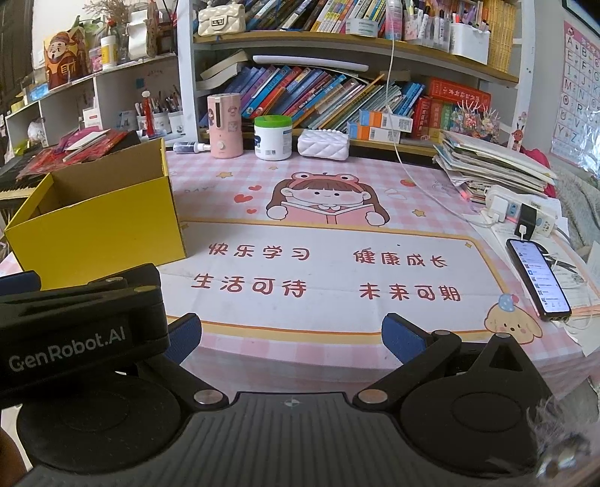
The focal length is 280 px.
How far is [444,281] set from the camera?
330 millimetres

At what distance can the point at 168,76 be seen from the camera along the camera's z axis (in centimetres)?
87.8

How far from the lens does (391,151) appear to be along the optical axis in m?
0.723

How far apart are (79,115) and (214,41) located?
35.43 inches

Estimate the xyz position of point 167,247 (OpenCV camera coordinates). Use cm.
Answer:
(-15.6, -0.2, 33.8)

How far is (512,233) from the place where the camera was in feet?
1.351

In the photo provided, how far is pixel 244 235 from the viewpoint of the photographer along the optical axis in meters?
0.403

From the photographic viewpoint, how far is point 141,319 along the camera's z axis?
67 mm

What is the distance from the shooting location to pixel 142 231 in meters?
0.308

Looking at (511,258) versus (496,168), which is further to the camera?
(496,168)

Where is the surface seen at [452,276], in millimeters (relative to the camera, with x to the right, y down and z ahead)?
(224, 38, 338)

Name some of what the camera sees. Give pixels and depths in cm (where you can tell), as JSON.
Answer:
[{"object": "alphabet poster", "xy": [579, 79]}, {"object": "yellow box", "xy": [101, 229], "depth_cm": 27.9}, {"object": "white power strip", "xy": [545, 222]}]

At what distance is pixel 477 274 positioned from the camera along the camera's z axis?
1.111 ft

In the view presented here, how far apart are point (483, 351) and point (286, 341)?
0.704 ft

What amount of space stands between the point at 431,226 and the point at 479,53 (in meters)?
0.530

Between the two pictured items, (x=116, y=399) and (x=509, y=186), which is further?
(x=509, y=186)

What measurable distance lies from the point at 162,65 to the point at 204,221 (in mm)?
880

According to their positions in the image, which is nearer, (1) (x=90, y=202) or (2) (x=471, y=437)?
(2) (x=471, y=437)
